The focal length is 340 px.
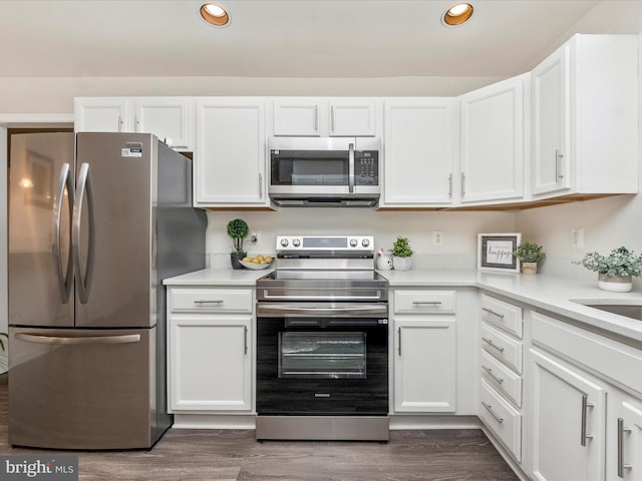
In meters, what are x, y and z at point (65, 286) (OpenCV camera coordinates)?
(-1.35, 0.24, 1.77)

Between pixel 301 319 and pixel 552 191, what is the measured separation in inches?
59.5

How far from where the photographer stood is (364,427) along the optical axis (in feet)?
6.33

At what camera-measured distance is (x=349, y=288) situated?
6.36 ft

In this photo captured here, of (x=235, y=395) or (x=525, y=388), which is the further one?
(x=235, y=395)

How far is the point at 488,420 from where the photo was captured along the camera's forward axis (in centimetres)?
187

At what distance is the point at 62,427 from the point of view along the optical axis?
1823 mm

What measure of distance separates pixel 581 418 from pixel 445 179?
1.57 m

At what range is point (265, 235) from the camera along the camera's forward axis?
2705 mm

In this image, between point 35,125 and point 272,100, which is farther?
point 35,125

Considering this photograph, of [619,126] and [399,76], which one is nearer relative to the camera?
[619,126]

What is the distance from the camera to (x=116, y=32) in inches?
86.0

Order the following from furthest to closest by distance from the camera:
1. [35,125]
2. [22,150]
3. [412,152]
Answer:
1. [35,125]
2. [412,152]
3. [22,150]

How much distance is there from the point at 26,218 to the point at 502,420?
8.89 feet

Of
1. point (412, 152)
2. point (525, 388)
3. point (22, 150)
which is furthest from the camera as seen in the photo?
point (412, 152)

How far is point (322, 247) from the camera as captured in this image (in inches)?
102

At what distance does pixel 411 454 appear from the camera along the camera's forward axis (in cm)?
184

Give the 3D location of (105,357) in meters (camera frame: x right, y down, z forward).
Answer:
(-1.16, 0.63, 1.82)

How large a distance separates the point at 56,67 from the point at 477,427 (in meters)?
3.92

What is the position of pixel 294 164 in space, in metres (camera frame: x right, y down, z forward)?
(-0.18, -0.51, 2.28)

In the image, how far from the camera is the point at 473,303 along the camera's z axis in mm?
2008

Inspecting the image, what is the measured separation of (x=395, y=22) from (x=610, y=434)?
2.28m

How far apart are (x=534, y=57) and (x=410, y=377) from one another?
94.3 inches
